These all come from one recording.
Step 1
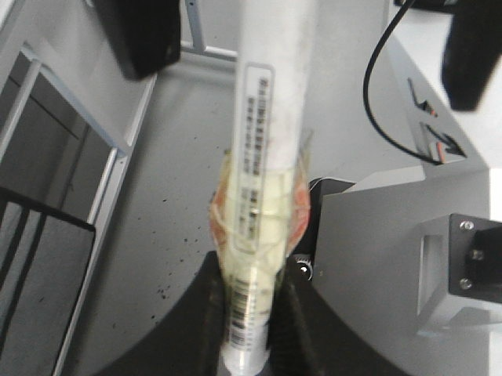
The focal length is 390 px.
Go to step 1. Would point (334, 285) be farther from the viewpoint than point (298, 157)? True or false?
True

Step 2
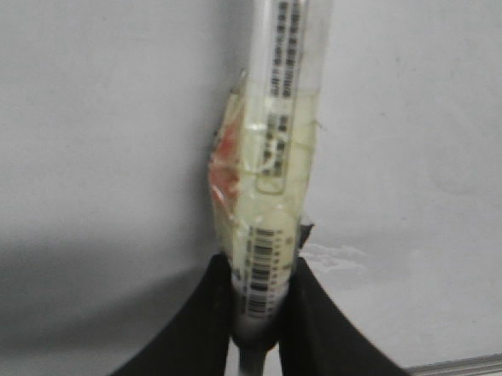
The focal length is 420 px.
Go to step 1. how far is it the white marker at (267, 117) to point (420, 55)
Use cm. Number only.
41.6

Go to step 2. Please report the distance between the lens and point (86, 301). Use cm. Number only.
13.4

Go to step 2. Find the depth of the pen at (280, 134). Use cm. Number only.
8.8

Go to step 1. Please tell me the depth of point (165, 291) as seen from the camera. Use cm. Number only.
101.0

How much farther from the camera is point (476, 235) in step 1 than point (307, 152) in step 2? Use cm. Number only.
23.2

